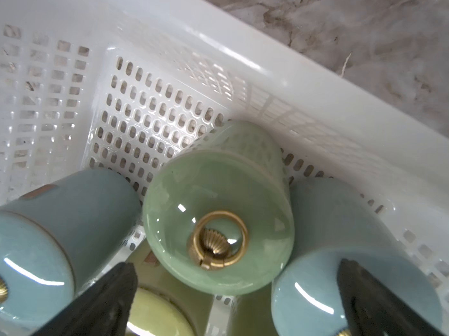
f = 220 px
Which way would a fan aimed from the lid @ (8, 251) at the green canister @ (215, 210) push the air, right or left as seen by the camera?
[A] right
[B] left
[A] right

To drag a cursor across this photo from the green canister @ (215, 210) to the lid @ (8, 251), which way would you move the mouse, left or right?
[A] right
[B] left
[B] left

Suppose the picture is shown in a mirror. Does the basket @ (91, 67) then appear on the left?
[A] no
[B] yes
[A] no

